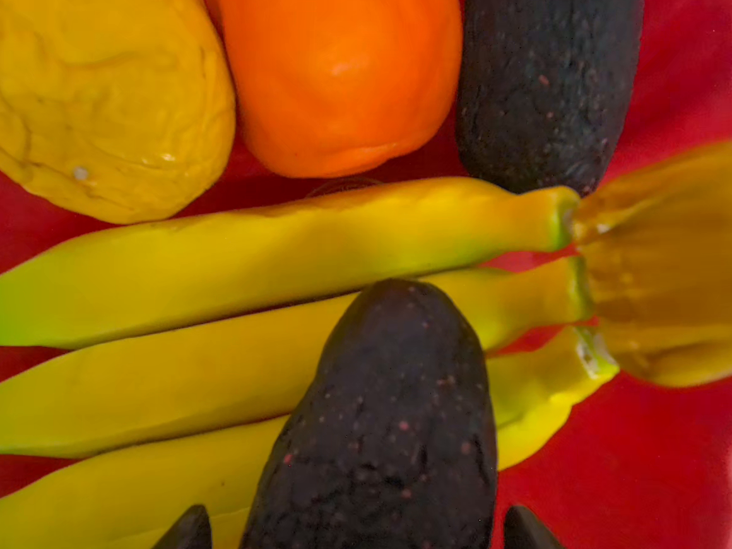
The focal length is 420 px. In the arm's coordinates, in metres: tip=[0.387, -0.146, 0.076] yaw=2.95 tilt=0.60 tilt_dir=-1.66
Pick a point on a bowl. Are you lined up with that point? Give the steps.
Bowl: pixel (676, 513)
Going straight down, the gripper lands at: (357, 529)
Error right in the image ≈ 0.079 m
Error up in the image ≈ -0.001 m
Image right, in the arm's axes = (cos(yaw), sin(yaw)) = (cos(2.95), sin(2.95)) = (-0.982, 0.190)
Image up, in the arm's axes = (-sin(yaw), cos(yaw)) = (-0.190, -0.982)
Move = error right * image right + error up * image up = 0.079 * (-0.982, 0.190) + (-0.001) * (-0.190, -0.982) = (-0.077, 0.016) m
Target = tip + move = (0.387, -0.146) + (-0.077, 0.016) = (0.310, -0.130) m
Length of the move = sqrt((-0.077)^2 + 0.016^2) = 0.079 m
Lined up (within 0.02 m)? 0.079 >= 0.02, so no
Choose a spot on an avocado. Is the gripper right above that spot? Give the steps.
Avocado: pixel (375, 426)
Going straight down, the gripper lands at: (357, 529)
Error right in the image ≈ 0.005 m
Error up in the image ≈ 0.025 m
Image right, in the arm's axes = (cos(yaw), sin(yaw)) = (cos(2.95), sin(2.95)) = (-0.982, 0.190)
Image up, in the arm's axes = (-sin(yaw), cos(yaw)) = (-0.190, -0.982)
Move = error right * image right + error up * image up = 0.005 * (-0.982, 0.190) + 0.025 * (-0.190, -0.982) = (-0.010, -0.024) m
Target = tip + move = (0.387, -0.146) + (-0.010, -0.024) = (0.377, -0.170) m
Length of the move = sqrt((-0.010)^2 + (-0.024)^2) = 0.026 m
Lined up (within 0.02 m)? 0.026 >= 0.02, so no
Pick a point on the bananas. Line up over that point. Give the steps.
Bananas: pixel (198, 264)
Going straight down, the gripper lands at: (357, 529)
Error right in the image ≈ -0.039 m
Error up in the image ≈ 0.057 m
Image right, in the arm's axes = (cos(yaw), sin(yaw)) = (cos(2.95), sin(2.95)) = (-0.982, 0.190)
Image up, in the arm's axes = (-sin(yaw), cos(yaw)) = (-0.190, -0.982)
Move = error right * image right + error up * image up = -0.039 * (-0.982, 0.190) + 0.057 * (-0.190, -0.982) = (0.027, -0.063) m
Target = tip + move = (0.387, -0.146) + (0.027, -0.063) = (0.414, -0.209) m
Length of the move = sqrt(0.027^2 + (-0.063)^2) = 0.069 m
Lined up before moving (within 0.02 m)? 0.069 >= 0.02, so no
